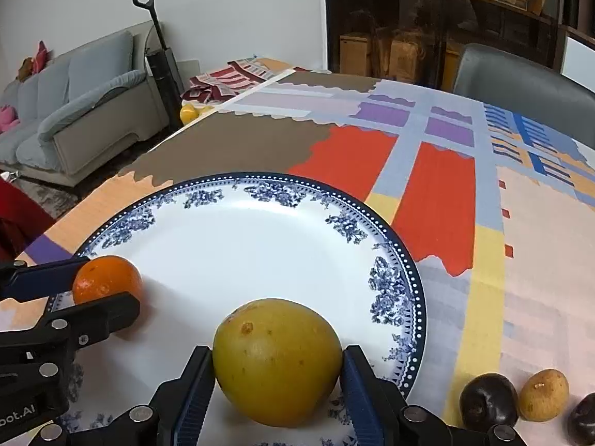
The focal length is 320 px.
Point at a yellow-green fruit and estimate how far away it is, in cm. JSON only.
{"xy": [276, 355], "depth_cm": 9.7}
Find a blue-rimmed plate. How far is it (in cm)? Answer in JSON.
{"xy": [213, 244], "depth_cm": 20.1}
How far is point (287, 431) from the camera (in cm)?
11.6
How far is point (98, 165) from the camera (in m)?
1.61
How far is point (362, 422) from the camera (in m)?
0.08
